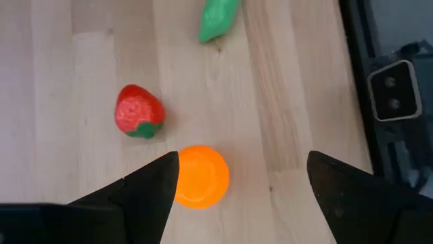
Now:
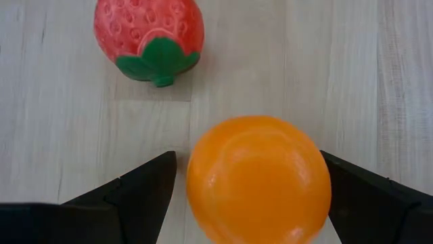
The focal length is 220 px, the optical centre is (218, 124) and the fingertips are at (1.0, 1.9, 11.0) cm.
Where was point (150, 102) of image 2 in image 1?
[146, 145]
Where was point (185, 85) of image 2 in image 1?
[162, 134]
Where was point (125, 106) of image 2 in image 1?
[133, 149]
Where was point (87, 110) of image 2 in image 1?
[114, 154]
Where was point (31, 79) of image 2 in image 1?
[83, 143]
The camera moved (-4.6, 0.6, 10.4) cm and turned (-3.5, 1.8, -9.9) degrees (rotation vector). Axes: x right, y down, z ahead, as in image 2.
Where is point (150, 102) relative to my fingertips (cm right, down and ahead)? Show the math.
In image 1: (146, 145)
Lens distortion: small
Without the rotation = (146, 145) rotated by (3.5, -1.8, 9.9) degrees = (137, 118)
Shift in y = 118 - 102 = 16 px
Pixels from centre = 118 - 124 = -6 px
Depth = (focal length · move down - pixels from centre · move ahead) / shift = (220 · 0.6 - (-6) · 10.4) / 16 = (132 - (-62.4)) / 16 = 194.4 / 16 = 12.2 cm
Right of the camera = (x - centre x) · depth / focal length = (150 - 218) · 12.2 / 220 = -3.8 cm
Down from the camera = (y - centre y) · depth / focal length = (102 - 124) · 12.2 / 220 = -1.2 cm
From the fingertips = (right, down, depth) - fingertips = (-3.8, -1.2, 12.2) - (1.0, 1.9, 11.0) = (-4.8, -3.1, 1.2) cm
Would closing now pinch that exact spot? no
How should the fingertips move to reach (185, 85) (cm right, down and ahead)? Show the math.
In image 1: (162, 134)
Lens distortion: small
Without the rotation = (162, 134) rotated by (3.5, -1.8, 9.9) degrees = (155, 110)
Shift in x = 155 - 185 = -30 px
Pixels from centre = 155 - 218 = -63 px
Depth = (focal length · move right - pixels from centre · move ahead) / shift = (220 · (-4.6) - (-63) · 10.4) / (-30) = (-1012 - (-655.2)) / (-30) = -356.8 / (-30) = 11.9 cm
Right of the camera = (x - centre x) · depth / focal length = (185 - 218) · 11.9 / 220 = -1.8 cm
Down from the camera = (y - centre y) · depth / focal length = (85 - 124) · 11.9 / 220 = -2.1 cm
From the fingertips = (right, down, depth) - fingertips = (-1.8, -2.1, 11.9) - (1.0, 1.9, 11.0) = (-2.8, -4.0, 0.9) cm
Would closing now pinch that exact spot? no
